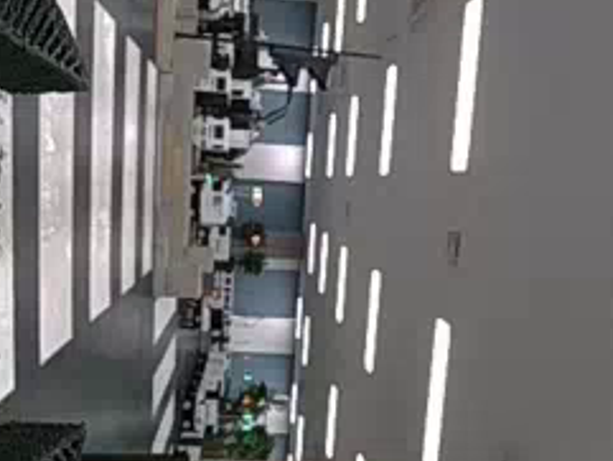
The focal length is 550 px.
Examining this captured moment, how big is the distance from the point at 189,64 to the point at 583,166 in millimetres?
4944

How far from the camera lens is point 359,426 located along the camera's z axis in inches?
274.07

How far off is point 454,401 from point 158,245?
13.074ft

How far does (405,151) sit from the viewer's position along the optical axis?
582.4 centimetres

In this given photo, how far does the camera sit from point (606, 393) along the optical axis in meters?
2.376

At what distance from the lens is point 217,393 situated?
410.49 inches

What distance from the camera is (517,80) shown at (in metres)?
3.414

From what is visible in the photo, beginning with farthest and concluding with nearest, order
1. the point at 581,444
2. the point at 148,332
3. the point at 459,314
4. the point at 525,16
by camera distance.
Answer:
1. the point at 148,332
2. the point at 459,314
3. the point at 525,16
4. the point at 581,444

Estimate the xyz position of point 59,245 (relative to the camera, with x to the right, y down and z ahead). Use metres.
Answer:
(-1.484, 0.093, 3.278)

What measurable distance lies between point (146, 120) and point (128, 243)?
135.7 centimetres

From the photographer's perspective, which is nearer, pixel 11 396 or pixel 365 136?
pixel 11 396

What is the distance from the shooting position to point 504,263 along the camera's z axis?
3.412 m

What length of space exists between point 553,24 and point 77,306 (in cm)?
335.3

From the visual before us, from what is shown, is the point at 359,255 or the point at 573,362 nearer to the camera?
the point at 573,362

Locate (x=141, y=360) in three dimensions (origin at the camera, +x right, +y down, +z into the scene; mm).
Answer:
(-1804, 1419, 5912)

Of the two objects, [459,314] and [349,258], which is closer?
[459,314]

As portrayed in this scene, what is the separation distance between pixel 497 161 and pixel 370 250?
3.654 metres

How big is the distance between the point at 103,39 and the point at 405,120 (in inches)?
124.03

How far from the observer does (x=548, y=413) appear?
2.806 m

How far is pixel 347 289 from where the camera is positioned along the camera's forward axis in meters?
8.473

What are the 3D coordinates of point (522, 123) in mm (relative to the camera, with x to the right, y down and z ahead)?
(1280, -632, 3324)

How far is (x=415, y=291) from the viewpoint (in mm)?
5127

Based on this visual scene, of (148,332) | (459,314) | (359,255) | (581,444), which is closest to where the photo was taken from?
(581,444)
